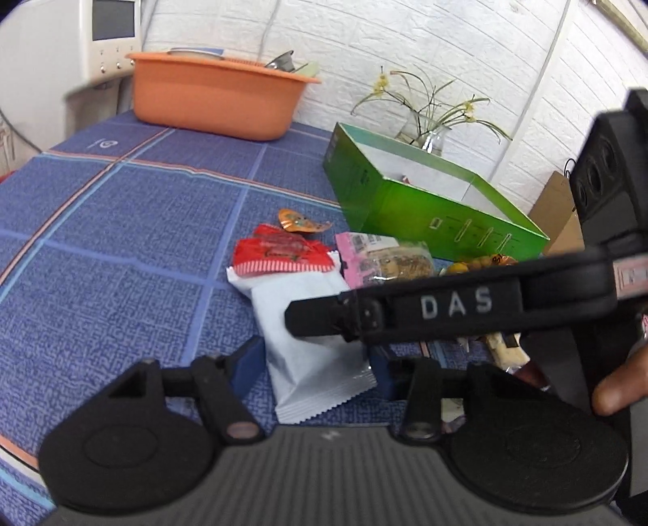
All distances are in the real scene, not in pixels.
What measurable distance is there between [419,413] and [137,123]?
0.538m

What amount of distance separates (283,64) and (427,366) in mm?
459

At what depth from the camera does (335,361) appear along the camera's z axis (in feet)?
0.464

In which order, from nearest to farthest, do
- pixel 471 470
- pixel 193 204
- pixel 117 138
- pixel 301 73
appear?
1. pixel 471 470
2. pixel 193 204
3. pixel 117 138
4. pixel 301 73

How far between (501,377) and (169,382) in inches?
4.23

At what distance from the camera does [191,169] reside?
0.297m

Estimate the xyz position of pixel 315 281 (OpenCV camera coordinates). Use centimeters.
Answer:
(-1.1, 0.7, 17.3)

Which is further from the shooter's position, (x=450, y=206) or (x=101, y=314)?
(x=450, y=206)

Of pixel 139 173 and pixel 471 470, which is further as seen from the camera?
pixel 139 173

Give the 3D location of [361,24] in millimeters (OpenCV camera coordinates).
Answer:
(58, -525, 487)

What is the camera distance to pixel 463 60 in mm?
536

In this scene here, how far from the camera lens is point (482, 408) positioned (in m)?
0.063

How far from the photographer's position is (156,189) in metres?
0.246

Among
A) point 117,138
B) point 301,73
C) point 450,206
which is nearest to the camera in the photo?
point 450,206

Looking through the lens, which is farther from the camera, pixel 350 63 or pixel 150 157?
pixel 350 63

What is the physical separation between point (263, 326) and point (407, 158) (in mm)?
396

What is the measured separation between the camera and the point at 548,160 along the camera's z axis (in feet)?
2.280

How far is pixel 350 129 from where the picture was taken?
40.3 cm

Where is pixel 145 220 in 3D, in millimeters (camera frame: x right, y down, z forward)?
(-154, -40, 209)

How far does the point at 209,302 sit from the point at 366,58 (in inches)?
24.49

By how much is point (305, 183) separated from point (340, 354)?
0.258 meters

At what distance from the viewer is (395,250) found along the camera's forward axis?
22.7 centimetres

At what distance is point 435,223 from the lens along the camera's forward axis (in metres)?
0.284
